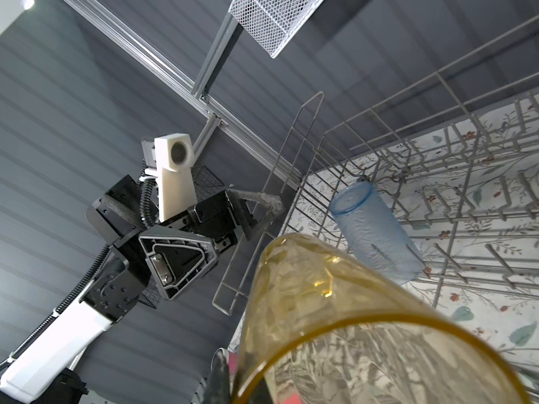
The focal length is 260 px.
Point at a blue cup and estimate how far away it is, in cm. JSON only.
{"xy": [375, 234], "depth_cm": 35.7}
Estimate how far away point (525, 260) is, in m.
0.316
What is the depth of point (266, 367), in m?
0.069
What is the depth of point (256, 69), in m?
0.676
